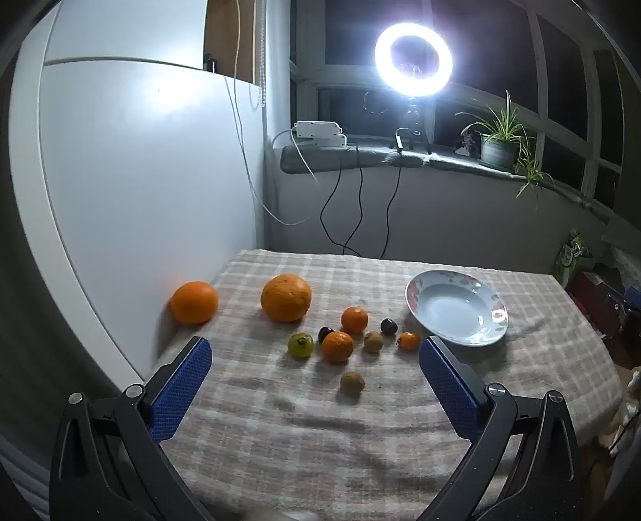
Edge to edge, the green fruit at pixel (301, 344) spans 3.2 cm.
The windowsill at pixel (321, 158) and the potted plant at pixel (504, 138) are 62.4 cm apart.
